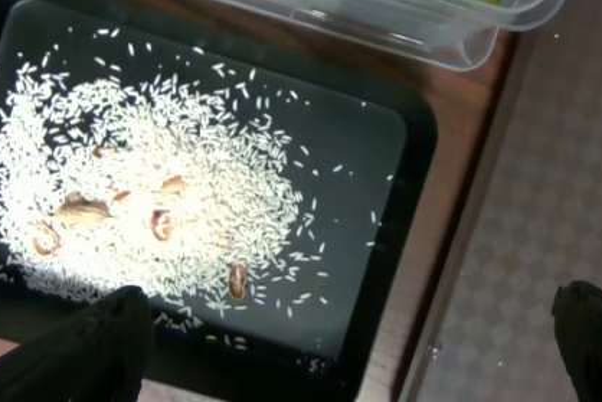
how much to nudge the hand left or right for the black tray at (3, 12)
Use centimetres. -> left 20cm
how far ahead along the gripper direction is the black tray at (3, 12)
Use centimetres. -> approx. 21cm
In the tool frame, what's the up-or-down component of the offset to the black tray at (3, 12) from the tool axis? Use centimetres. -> up 2cm
